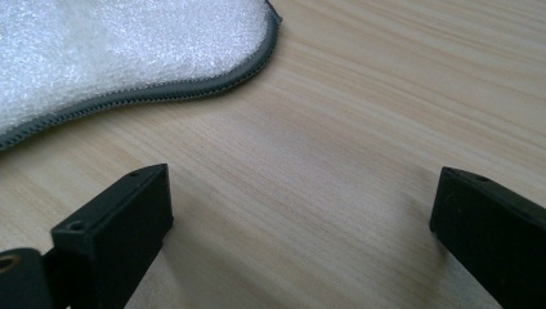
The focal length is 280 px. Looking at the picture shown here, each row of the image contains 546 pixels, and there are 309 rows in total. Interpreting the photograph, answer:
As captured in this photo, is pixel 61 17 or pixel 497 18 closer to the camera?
pixel 61 17

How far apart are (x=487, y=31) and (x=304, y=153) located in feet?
0.399

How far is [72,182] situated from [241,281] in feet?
0.243

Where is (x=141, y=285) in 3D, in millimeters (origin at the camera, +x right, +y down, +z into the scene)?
(-42, 42, 88)

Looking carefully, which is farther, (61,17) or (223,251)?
(61,17)

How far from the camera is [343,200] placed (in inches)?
4.02

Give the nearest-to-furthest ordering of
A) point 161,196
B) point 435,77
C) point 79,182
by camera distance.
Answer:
point 161,196, point 79,182, point 435,77

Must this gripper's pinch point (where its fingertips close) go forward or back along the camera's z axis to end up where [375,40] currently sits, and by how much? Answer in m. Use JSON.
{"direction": "forward", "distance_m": 0.028}

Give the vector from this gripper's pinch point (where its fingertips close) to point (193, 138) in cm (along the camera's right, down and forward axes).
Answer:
(-4.1, -1.3, 0.1)

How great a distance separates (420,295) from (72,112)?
0.140 metres

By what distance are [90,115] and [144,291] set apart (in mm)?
78

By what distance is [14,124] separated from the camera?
10.2 centimetres

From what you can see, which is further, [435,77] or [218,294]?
[435,77]

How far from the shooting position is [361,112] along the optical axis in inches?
4.72

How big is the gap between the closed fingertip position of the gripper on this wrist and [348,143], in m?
0.024

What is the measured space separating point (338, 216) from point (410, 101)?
64 mm

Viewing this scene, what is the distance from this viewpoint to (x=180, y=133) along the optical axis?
11.5 cm

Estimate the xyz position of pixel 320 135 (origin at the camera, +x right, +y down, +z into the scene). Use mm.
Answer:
(19, -8, 115)

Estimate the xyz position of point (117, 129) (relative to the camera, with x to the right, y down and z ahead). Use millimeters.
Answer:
(-65, -10, 116)

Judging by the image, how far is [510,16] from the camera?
149 mm

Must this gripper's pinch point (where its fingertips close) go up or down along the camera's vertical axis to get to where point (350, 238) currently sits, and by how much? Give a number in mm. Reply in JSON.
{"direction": "down", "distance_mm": 22}

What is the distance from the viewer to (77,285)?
54 millimetres

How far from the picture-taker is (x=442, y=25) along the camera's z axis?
0.479 feet

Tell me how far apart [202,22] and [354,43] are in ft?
0.242

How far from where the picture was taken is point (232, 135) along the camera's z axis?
0.114 m

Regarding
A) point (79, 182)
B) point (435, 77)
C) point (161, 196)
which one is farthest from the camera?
point (435, 77)

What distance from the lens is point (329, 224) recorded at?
3.86 inches
